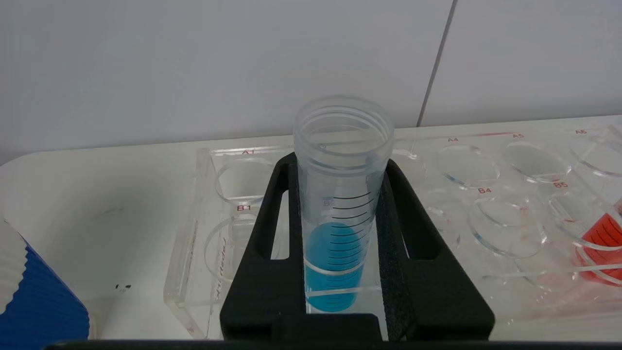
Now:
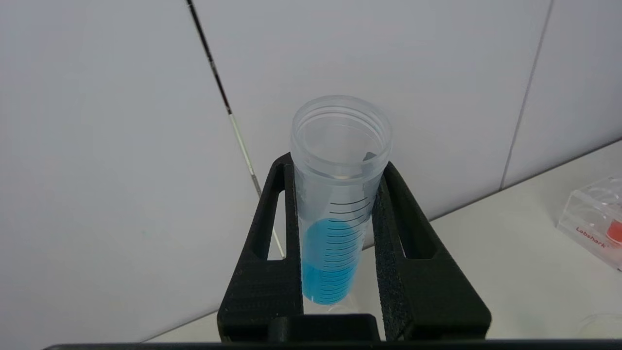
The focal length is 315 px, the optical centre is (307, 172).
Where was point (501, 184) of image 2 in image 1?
out of view
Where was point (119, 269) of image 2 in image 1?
out of view
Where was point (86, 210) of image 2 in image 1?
out of view
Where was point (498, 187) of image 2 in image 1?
out of view
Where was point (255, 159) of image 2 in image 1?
out of view
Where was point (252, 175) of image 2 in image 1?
out of view
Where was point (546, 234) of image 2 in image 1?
out of view
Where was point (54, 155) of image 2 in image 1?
out of view
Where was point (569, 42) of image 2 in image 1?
out of view
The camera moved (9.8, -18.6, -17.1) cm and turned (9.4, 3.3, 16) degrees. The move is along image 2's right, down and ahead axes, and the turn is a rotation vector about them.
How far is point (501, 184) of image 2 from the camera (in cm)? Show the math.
Same point in image 1: out of view, so can't triangulate
Estimated depth ~ 54.5 cm
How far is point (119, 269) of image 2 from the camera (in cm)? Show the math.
Same point in image 1: out of view, so can't triangulate
Estimated depth ~ 37.1 cm
